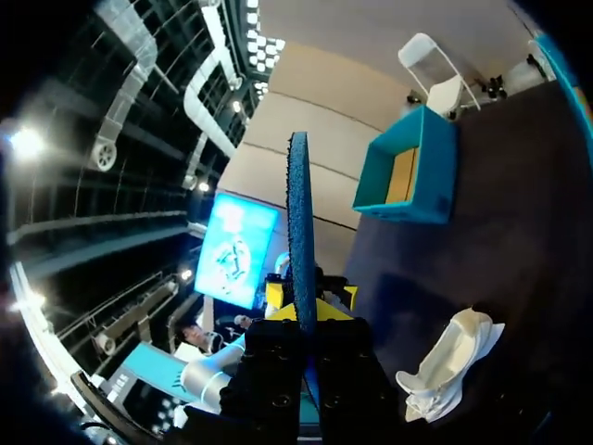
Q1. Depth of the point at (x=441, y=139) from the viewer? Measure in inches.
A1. Estimated at 15.3 in.

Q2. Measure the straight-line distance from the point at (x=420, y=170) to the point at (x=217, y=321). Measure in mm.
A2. About 2748 mm apart.

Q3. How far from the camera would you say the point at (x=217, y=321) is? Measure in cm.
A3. I'd say 221.1 cm.

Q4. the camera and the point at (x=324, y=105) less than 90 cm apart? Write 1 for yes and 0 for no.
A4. 0

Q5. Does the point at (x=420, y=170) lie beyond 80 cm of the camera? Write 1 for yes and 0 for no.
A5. 0

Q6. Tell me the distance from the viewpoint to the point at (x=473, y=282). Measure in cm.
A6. Maybe 28.5 cm.

